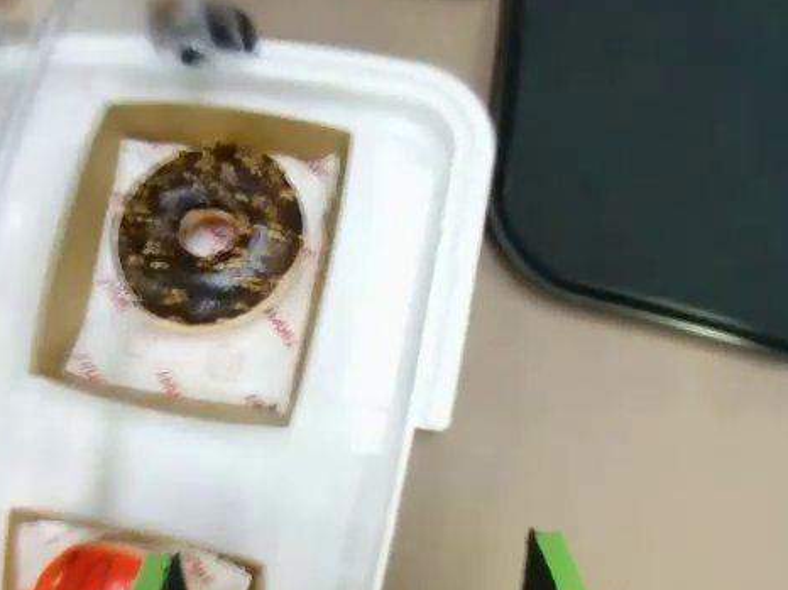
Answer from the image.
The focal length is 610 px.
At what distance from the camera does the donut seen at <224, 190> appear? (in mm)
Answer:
roughly 281 millimeters
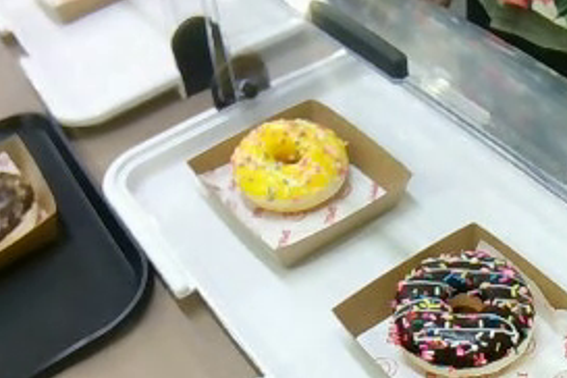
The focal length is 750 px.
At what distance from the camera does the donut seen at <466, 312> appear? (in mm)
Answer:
roughly 477 millimeters
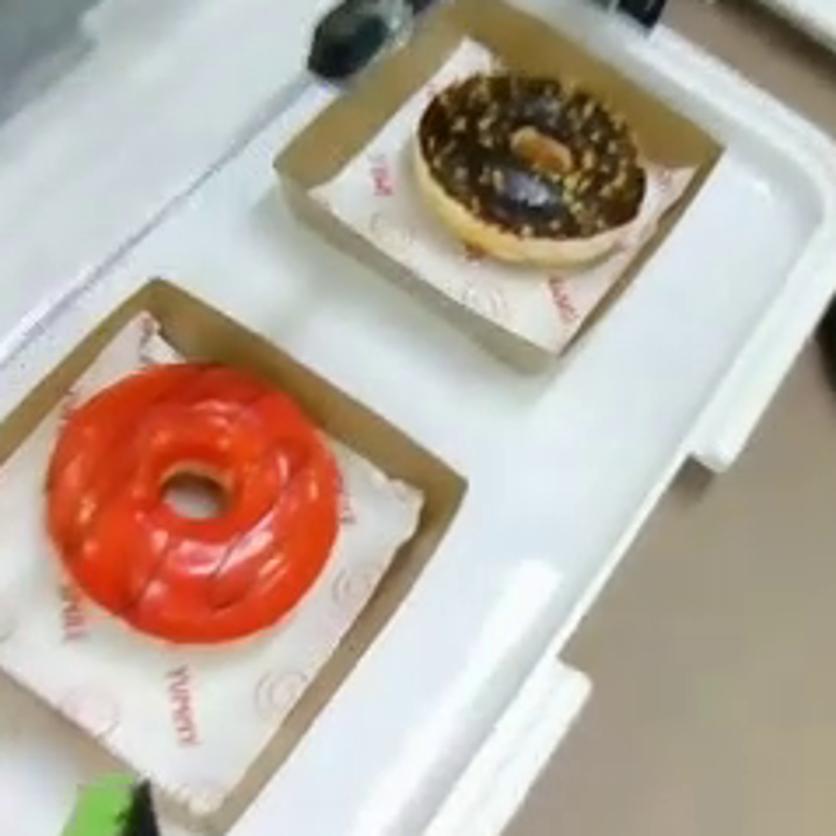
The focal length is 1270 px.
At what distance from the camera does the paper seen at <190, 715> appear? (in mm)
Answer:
roughly 384 millimeters
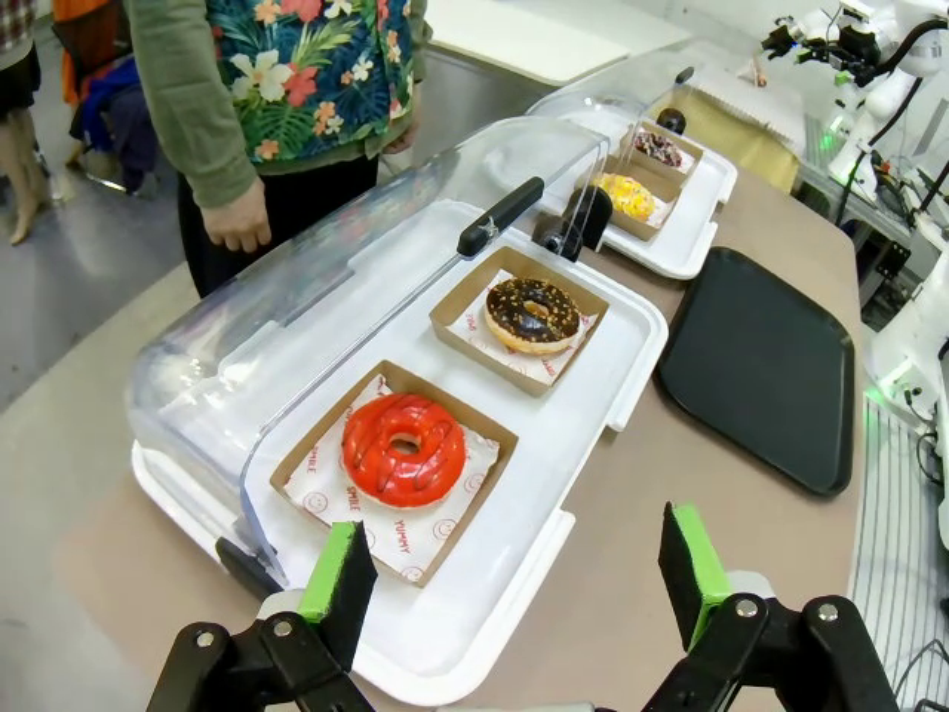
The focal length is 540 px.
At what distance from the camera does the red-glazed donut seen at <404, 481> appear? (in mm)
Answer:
roughly 373 millimeters
